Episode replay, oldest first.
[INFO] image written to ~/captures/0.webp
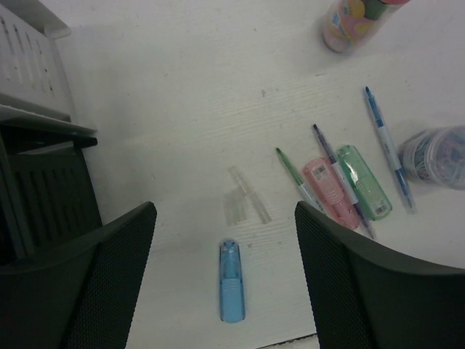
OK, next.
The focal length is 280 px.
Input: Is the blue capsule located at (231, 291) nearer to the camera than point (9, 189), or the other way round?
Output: point (9, 189)
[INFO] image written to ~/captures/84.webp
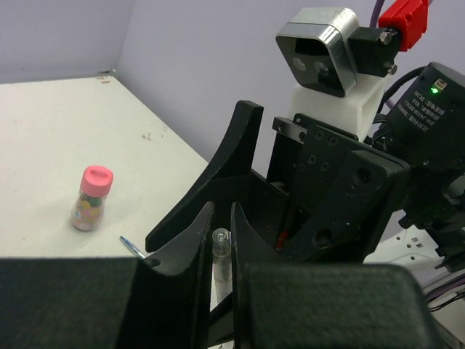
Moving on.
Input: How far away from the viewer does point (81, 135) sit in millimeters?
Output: roughly 627 millimetres
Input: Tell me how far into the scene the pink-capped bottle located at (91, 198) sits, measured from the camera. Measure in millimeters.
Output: roughly 429 millimetres
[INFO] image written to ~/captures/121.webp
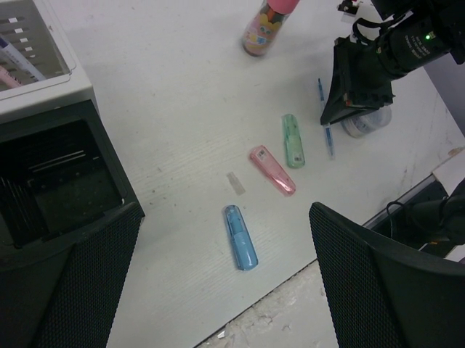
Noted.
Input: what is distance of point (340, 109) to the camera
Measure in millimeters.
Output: roughly 401 millimetres
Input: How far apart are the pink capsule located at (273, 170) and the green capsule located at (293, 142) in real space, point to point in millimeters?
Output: roughly 60 millimetres
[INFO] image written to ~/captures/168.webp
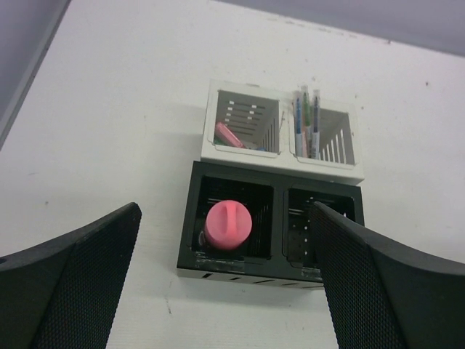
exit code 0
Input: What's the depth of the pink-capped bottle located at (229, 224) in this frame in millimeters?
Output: roughly 242 millimetres
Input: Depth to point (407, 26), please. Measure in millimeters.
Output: roughly 644 millimetres
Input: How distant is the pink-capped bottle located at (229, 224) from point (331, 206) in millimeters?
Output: roughly 149 millimetres
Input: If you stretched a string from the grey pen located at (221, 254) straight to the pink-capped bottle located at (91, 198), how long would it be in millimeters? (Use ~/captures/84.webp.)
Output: roughly 380 millimetres
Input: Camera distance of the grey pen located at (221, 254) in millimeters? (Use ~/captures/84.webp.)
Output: roughly 116 millimetres
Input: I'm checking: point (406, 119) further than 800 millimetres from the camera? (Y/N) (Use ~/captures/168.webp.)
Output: N
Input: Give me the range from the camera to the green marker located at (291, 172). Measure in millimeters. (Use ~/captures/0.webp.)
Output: roughly 299 millimetres
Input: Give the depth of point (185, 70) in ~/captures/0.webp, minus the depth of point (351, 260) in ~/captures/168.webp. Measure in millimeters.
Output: 195 millimetres
